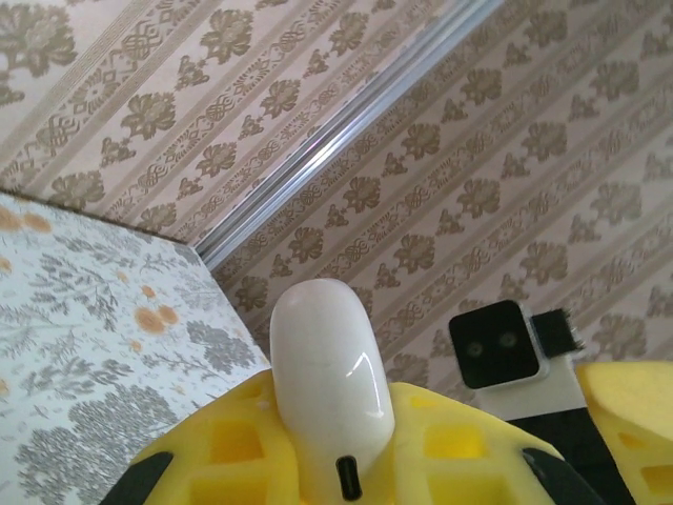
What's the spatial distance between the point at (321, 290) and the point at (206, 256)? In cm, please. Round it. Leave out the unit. 73
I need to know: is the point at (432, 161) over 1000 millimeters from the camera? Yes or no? no
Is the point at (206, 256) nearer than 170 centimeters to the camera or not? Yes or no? yes
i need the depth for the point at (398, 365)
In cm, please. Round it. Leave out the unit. 65
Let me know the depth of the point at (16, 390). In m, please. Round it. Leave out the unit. 0.30
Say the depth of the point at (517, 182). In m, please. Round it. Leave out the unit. 0.65
